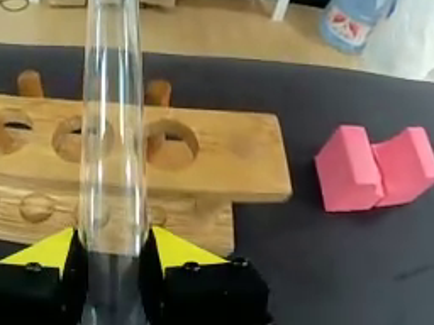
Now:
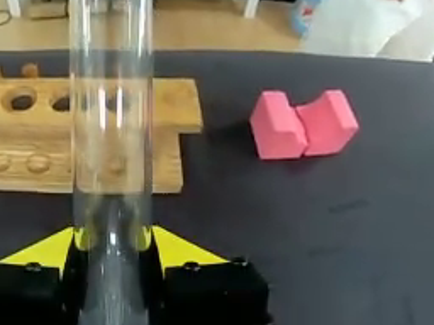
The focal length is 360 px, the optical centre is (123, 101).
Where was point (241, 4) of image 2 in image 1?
[270, 6]
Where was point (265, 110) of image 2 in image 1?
[343, 153]
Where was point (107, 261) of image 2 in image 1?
moved
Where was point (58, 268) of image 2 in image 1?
on the gripper
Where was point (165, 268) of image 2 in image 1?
on the gripper
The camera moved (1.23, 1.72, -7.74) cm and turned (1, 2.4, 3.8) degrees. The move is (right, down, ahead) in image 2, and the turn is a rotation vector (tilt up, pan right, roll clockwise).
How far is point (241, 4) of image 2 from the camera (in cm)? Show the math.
Same point in image 1: (270, 6)
Lens distortion: too large to triangulate
Estimated depth ≈ 171.9 cm
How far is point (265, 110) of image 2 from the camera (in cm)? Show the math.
Same point in image 1: (343, 153)
Lens distortion: too large to triangulate
Estimated depth ≈ 26.9 cm
